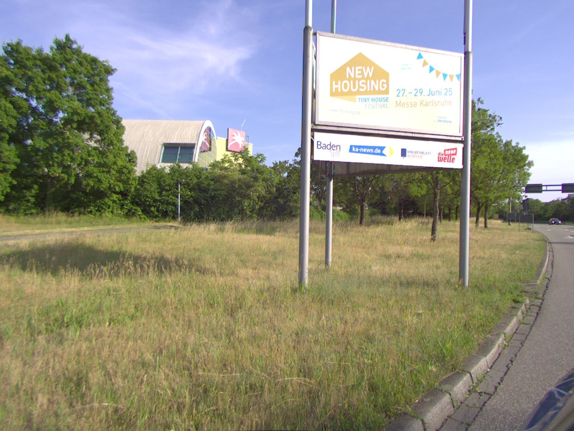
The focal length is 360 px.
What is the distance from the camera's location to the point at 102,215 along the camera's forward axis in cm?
2680

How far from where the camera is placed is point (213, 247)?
12863 mm

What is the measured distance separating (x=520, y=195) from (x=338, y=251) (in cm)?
3468

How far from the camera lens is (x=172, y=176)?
3034 cm

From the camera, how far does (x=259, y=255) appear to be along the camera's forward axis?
11684 mm

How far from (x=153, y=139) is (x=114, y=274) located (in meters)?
48.8

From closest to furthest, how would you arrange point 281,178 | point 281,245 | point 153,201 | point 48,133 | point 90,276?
point 90,276 < point 281,245 < point 48,133 < point 153,201 < point 281,178

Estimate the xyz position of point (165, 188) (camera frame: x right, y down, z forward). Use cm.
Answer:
(-1016, -215, 2955)

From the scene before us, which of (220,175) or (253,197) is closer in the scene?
(220,175)

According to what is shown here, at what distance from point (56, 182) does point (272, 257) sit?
28.8 m

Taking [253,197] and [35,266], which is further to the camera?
[253,197]

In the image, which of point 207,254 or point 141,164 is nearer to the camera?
point 207,254

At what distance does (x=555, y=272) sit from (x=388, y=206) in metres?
59.5

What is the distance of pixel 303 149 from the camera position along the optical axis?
5.92 metres

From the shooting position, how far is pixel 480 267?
8.23 m

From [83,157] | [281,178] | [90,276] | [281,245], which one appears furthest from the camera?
[281,178]

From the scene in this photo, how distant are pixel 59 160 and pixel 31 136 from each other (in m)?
4.87

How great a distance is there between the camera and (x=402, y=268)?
8847 millimetres

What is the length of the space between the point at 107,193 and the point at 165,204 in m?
4.37

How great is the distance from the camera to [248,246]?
44.9 feet

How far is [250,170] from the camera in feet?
138

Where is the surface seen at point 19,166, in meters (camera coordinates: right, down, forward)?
(-18.47, -3.26, 24.02)

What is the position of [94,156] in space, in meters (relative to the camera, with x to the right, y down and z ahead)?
(-14.67, -4.37, 26.75)
